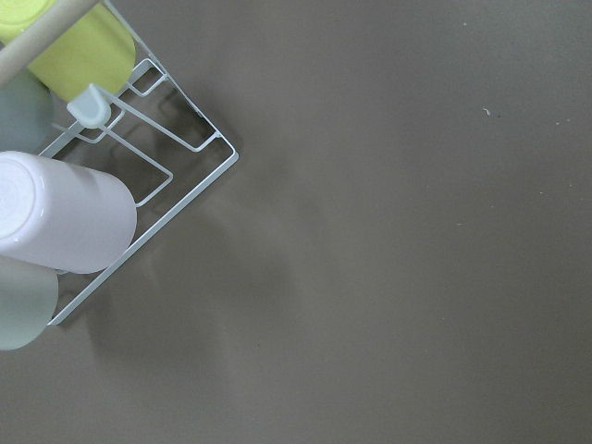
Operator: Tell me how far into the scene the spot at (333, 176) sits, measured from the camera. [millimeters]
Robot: Approx. 385mm
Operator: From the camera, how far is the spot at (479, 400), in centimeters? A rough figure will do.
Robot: Approx. 35cm
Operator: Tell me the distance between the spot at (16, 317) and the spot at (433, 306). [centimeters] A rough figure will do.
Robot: Approx. 31cm
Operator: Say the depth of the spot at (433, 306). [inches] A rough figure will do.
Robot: Approx. 14in
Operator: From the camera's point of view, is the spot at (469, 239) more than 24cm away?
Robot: Yes
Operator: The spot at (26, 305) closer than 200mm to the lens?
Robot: No
